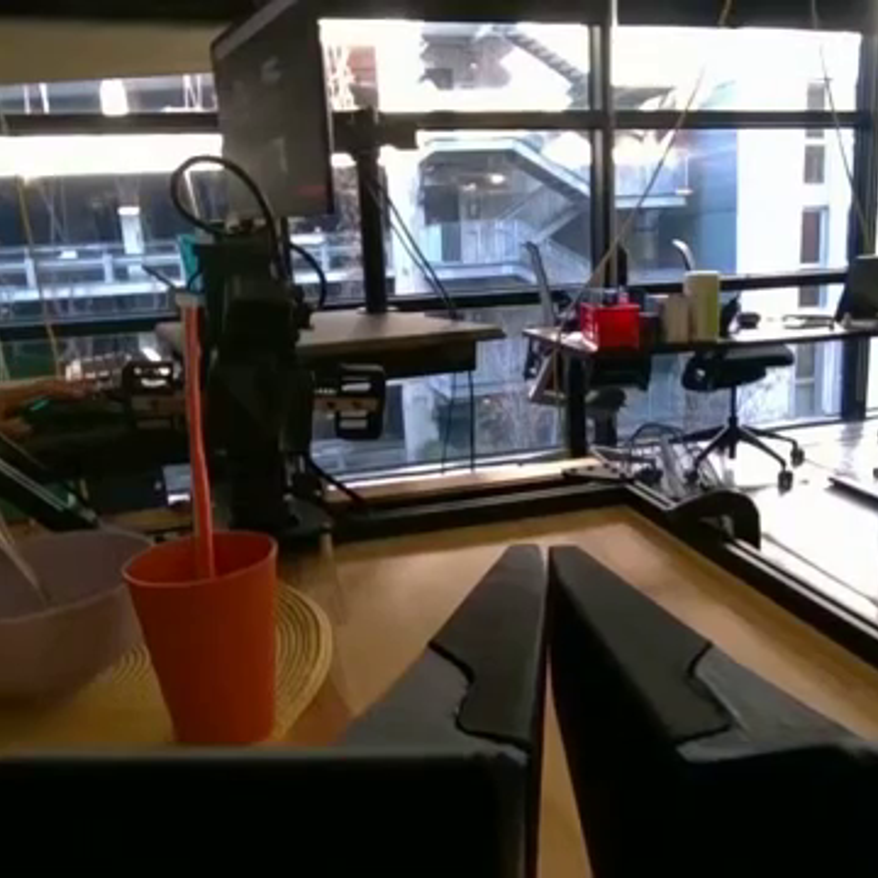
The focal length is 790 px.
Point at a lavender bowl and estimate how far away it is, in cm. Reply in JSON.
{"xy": [20, 657], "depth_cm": 44.8}
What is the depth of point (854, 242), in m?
4.16
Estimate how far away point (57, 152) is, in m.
3.04
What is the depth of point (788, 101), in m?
3.88
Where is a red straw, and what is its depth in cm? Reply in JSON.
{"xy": [196, 364], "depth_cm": 47.8}
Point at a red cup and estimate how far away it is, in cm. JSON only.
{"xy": [206, 618], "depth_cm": 40.5}
